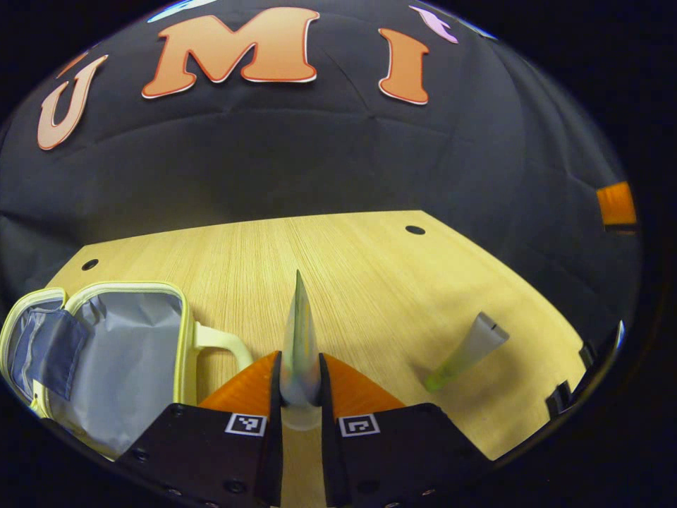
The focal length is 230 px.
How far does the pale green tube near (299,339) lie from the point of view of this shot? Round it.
12 centimetres
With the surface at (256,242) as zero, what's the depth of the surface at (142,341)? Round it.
-28 centimetres
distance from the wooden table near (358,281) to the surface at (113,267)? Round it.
55 centimetres
